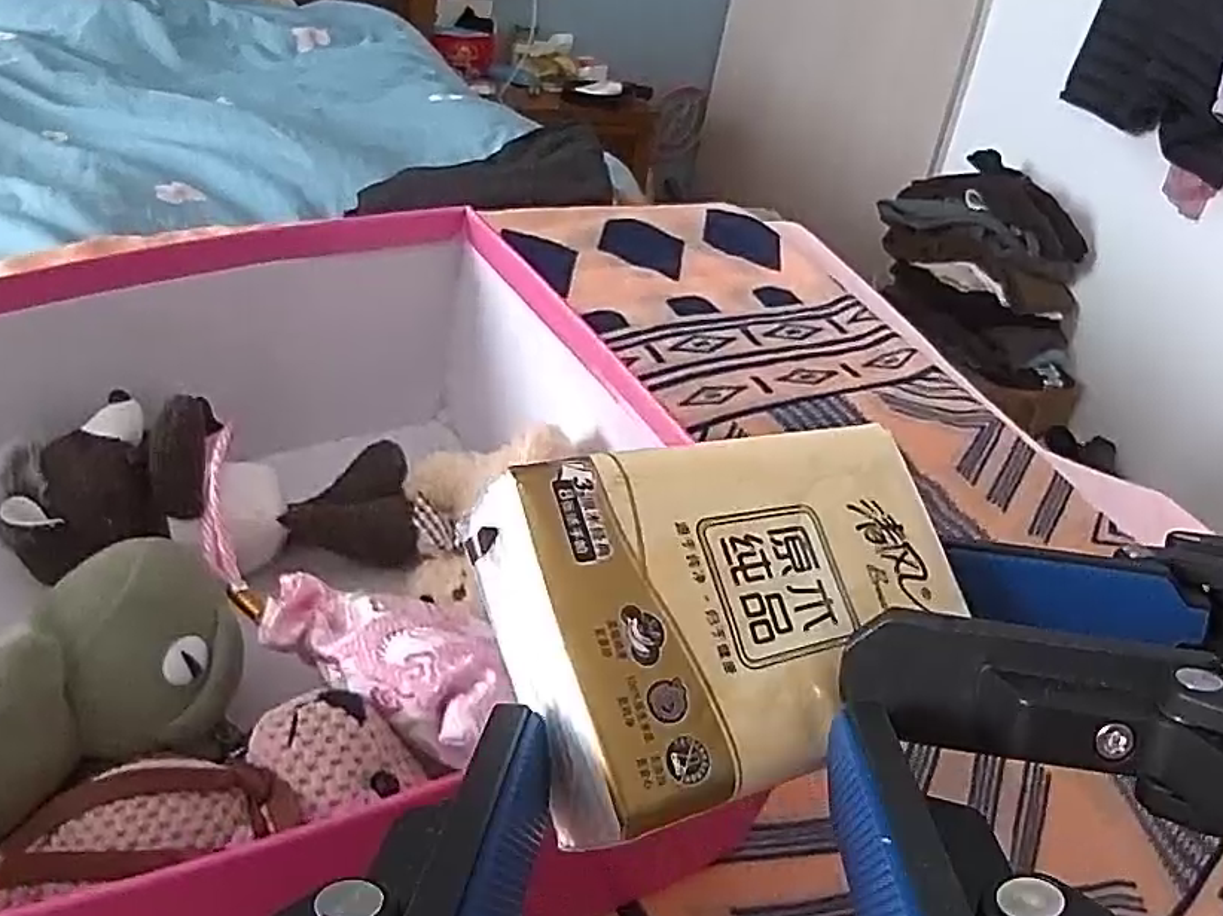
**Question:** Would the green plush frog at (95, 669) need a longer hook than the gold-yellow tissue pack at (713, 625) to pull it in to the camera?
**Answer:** Yes

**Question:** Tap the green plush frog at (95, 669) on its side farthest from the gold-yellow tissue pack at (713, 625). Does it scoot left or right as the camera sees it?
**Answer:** Right

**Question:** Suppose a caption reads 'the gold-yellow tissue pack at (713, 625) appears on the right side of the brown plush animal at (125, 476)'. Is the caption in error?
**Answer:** No

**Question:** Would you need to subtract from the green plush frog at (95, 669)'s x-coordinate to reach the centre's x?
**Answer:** No

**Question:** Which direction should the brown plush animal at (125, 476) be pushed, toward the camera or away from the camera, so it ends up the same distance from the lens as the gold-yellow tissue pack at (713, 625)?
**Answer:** Toward the camera

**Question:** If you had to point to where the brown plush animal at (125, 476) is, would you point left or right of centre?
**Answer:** Left

